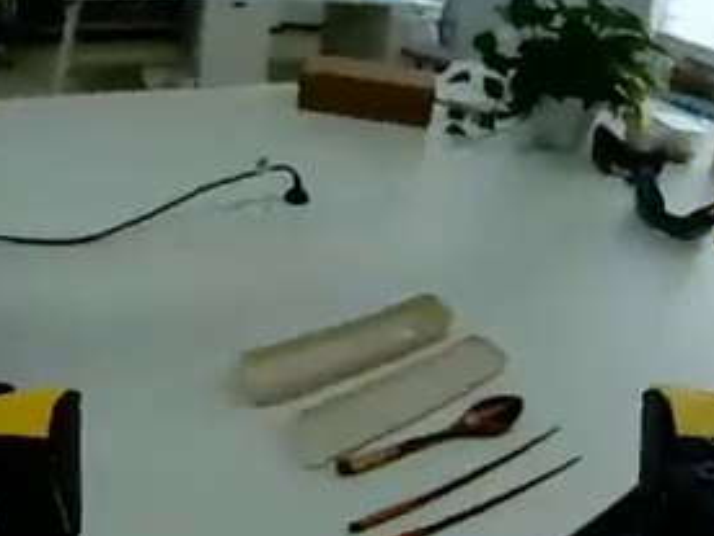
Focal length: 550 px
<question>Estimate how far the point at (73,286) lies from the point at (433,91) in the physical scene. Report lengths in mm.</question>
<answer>827 millimeters.</answer>
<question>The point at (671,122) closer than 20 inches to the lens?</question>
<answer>No.</answer>
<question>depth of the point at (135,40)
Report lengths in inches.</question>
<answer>169.9 inches.</answer>
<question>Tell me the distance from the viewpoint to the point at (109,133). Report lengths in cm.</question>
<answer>94.9 centimeters.</answer>
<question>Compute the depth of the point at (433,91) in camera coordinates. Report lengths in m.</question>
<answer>1.112 meters.</answer>
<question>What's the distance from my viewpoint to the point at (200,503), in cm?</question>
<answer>39.3 centimeters.</answer>
